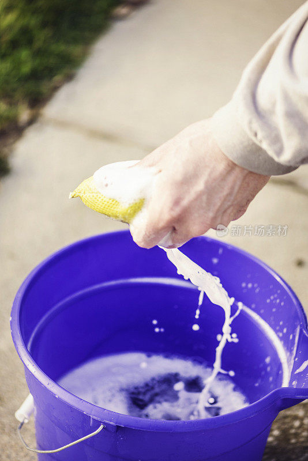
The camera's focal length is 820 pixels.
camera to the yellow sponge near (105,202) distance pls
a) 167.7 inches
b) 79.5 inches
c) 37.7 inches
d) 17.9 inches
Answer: c) 37.7 inches
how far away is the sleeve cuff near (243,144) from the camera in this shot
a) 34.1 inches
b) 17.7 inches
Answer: a) 34.1 inches
